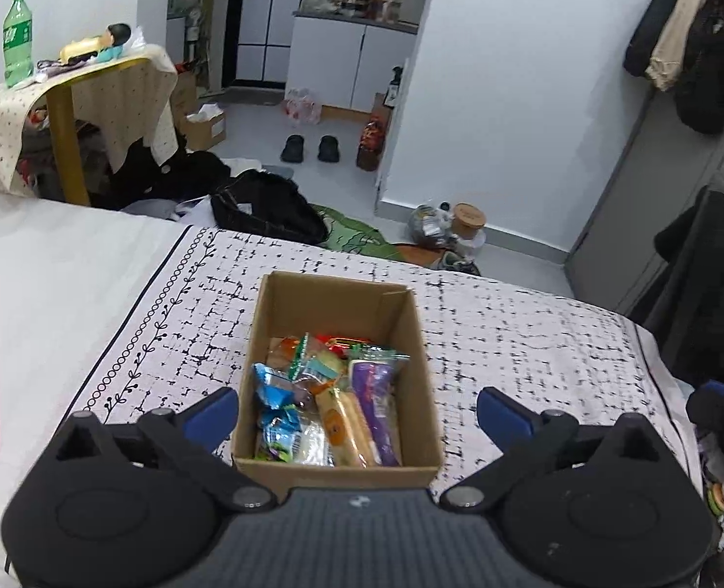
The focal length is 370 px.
Tell me the distance from the camera to the spot at pixel 271,422.
11 inches.
Who's closer to the camera, the spot at pixel 90,298 or the spot at pixel 388,66?
The spot at pixel 90,298.
How far off is the spot at pixel 320,36 from whoever took this picture?
78 inches.
